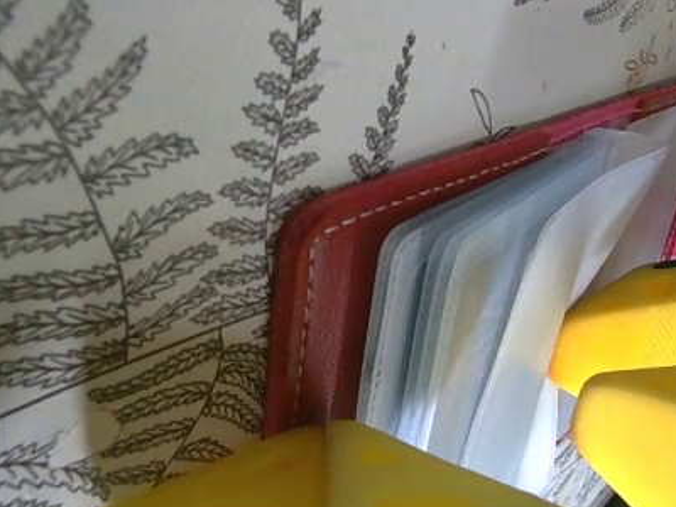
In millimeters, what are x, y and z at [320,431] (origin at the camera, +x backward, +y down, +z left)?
(-89, 23, 2)

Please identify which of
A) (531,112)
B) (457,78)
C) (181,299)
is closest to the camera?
(181,299)

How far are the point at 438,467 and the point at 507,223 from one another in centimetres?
3.8

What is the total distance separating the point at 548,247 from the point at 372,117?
0.05 meters

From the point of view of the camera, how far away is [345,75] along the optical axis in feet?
0.24

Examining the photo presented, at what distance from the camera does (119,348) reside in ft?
0.21

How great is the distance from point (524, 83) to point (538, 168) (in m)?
0.01

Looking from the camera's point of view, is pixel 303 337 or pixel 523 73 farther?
pixel 523 73

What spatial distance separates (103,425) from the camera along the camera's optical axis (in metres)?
0.07

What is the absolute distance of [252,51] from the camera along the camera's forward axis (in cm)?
6.1

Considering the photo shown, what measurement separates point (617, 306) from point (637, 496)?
4.4cm

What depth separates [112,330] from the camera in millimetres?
63

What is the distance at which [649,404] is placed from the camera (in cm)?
11.5

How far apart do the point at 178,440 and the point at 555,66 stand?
0.09 meters

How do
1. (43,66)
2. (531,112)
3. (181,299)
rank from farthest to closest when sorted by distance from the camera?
1. (531,112)
2. (181,299)
3. (43,66)

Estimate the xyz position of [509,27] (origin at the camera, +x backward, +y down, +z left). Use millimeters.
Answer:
(-95, -33, -25)

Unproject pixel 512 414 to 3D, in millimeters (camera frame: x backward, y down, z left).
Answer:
(-139, 33, -36)

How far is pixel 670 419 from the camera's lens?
11.2cm

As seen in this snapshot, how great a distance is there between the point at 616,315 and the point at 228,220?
0.355 feet

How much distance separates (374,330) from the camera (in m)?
0.09

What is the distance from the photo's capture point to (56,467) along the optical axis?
65mm

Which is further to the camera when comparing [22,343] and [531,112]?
[531,112]

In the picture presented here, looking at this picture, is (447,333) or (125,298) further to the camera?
(447,333)
